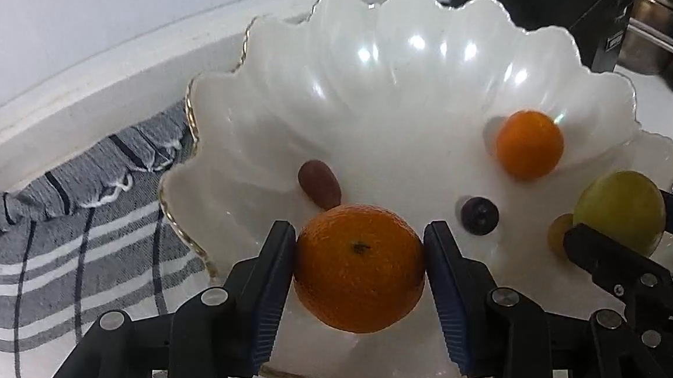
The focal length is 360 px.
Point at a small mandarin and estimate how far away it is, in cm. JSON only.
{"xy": [529, 144], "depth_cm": 20.2}
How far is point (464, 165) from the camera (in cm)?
22.5
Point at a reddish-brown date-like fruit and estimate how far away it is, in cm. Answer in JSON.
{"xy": [317, 180], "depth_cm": 19.6}
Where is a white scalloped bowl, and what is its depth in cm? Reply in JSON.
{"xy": [422, 68], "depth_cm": 26.0}
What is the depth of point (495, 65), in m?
0.26
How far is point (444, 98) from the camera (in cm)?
25.8
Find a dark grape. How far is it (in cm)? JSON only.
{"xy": [479, 212], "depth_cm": 18.8}
